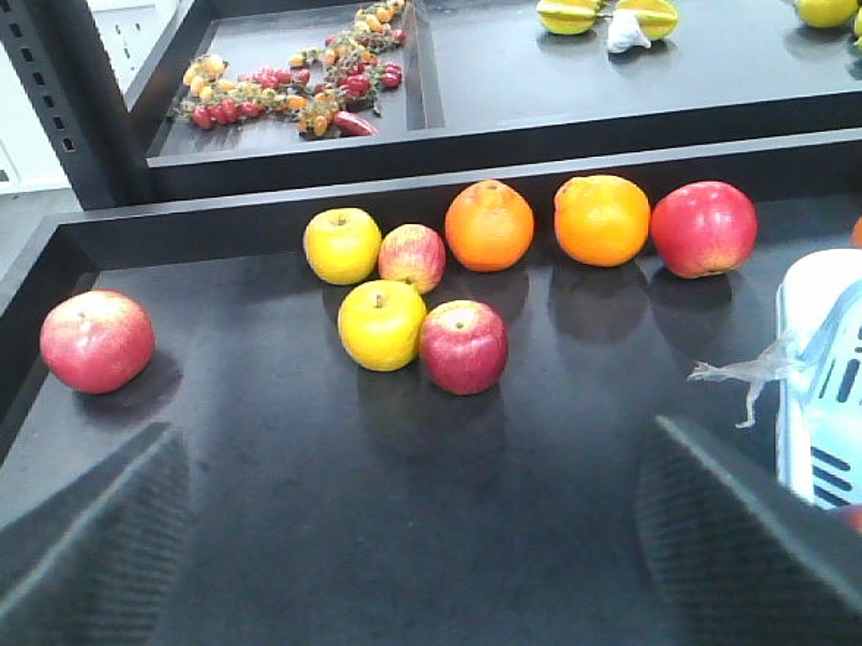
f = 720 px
What's the approach-axis offset to the basket located at (839, 299) from the fingertips, in m?
About 0.242 m.
Operator question: is the basket located at (839, 299) to the gripper's left in this view?
No.
